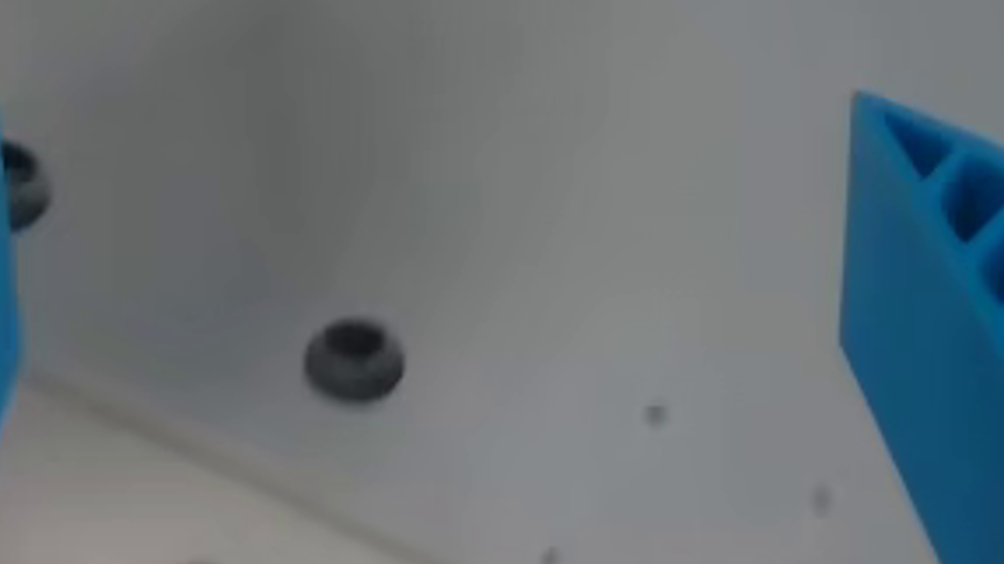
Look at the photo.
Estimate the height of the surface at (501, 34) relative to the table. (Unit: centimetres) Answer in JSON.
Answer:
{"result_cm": 0.0}
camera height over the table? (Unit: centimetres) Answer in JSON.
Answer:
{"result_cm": 32.9}
